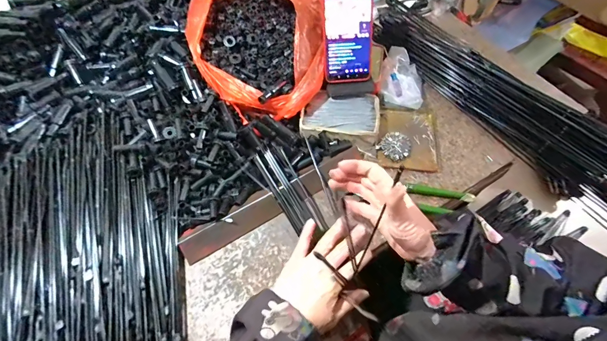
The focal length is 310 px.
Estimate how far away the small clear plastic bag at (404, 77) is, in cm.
56.9
